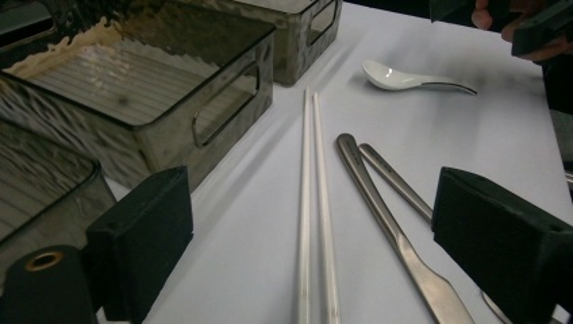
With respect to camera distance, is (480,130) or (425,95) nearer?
(480,130)

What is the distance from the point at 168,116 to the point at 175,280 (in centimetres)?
9.7

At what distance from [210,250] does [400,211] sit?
0.139 metres

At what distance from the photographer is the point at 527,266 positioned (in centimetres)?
6.4

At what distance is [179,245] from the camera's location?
87 mm

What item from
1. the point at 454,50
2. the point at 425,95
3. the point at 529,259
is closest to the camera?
the point at 529,259

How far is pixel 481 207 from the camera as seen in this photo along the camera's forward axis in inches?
2.93

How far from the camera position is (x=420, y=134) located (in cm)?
27.7

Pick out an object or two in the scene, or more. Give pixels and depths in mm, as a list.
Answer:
- chopsticks (306, 203): 217 mm

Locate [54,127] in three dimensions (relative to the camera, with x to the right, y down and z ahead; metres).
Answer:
(-0.162, -0.024, 0.203)

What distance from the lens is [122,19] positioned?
33.0cm

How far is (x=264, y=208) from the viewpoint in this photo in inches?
8.38

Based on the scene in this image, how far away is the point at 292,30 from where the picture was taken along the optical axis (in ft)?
0.897

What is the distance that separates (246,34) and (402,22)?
11.88 inches

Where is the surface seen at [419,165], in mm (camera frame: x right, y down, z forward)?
(113, 3, 249)

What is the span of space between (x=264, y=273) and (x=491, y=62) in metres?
0.390

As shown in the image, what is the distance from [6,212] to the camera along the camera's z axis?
199 millimetres

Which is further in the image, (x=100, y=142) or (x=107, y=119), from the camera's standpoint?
(x=100, y=142)
